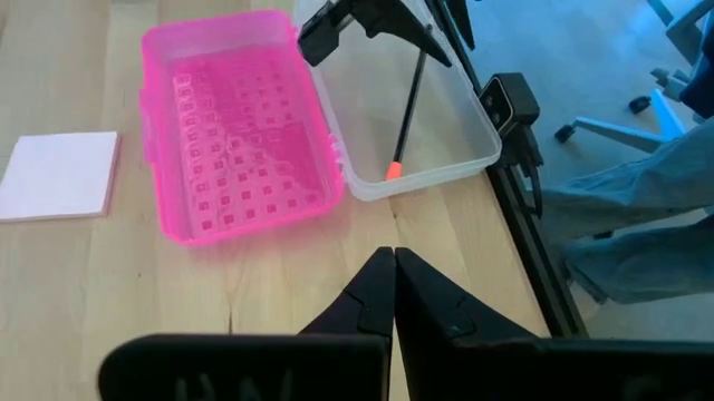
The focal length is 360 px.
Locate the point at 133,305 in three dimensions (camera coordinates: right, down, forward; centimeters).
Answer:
(-16.3, 7.3, 25.7)

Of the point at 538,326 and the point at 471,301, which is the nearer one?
the point at 471,301

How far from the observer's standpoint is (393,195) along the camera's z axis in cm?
31.0

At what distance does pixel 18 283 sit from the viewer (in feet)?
0.842

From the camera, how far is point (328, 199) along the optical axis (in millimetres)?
300

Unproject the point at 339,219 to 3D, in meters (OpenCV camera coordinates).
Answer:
(-0.017, 0.013, 0.297)

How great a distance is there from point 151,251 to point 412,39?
258mm

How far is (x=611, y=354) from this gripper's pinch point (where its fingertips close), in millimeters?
76

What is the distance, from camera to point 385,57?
0.375 metres

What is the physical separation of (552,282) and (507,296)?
0.134ft

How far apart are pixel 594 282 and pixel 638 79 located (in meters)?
1.031

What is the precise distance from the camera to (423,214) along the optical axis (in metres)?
0.305

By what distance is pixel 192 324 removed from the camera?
25.5 cm

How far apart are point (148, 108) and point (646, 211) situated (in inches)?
36.17

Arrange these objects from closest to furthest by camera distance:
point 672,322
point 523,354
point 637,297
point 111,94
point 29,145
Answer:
point 523,354, point 29,145, point 111,94, point 637,297, point 672,322

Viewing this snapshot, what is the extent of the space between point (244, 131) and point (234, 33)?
0.360ft

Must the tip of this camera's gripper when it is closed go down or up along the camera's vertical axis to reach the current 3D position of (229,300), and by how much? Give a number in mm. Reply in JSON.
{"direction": "down", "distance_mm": 52}

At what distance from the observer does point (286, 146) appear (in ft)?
1.042

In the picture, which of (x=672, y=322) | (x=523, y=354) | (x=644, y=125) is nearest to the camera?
(x=523, y=354)

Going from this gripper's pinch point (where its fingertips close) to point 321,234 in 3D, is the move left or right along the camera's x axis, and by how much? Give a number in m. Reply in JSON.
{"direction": "left", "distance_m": 0.041}

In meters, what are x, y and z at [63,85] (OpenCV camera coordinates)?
(-0.274, -0.109, 0.329)

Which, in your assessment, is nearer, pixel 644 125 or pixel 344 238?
pixel 344 238

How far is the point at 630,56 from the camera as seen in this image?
157.6 centimetres

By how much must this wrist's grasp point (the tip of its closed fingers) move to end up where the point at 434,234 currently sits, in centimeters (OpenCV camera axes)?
(5.1, 0.6, 18.9)

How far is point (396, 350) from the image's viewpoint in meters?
0.258

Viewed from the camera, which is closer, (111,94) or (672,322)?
(111,94)

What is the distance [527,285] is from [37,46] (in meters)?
0.499
